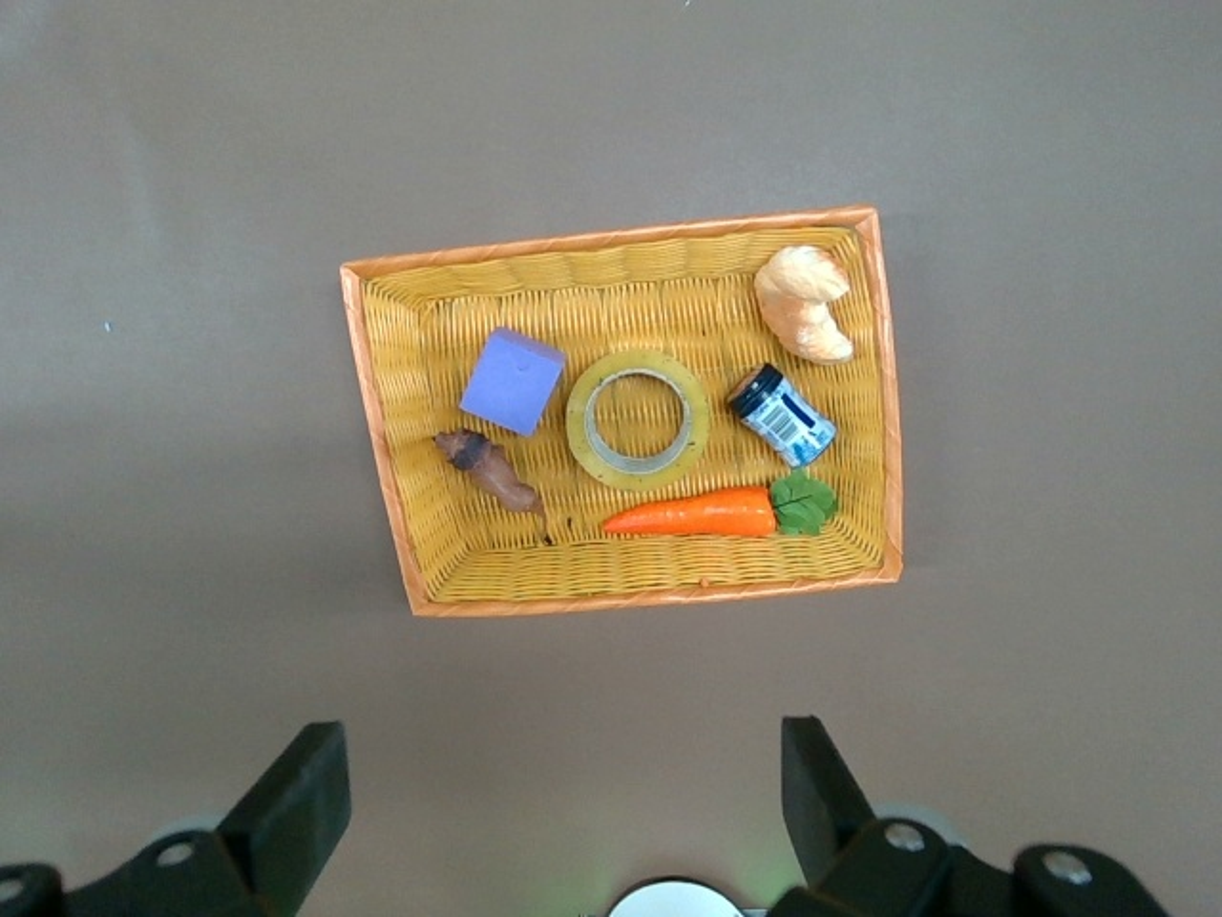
Query: In the camera view, does sliding the block at (x=512, y=379) away from the jar mean moving it right or left?
Result: Left
Query: If the jar and the block at (x=512, y=379) were swept rightward together in the camera's view, which of the jar or the block at (x=512, y=379) would be at the back, liable to be bumped from behind?
Result: The block
Query: Which side should I shove the tray at (x=400, y=461) from, right or left, so it slides out of the frame across the more distant side edge?
Result: Left
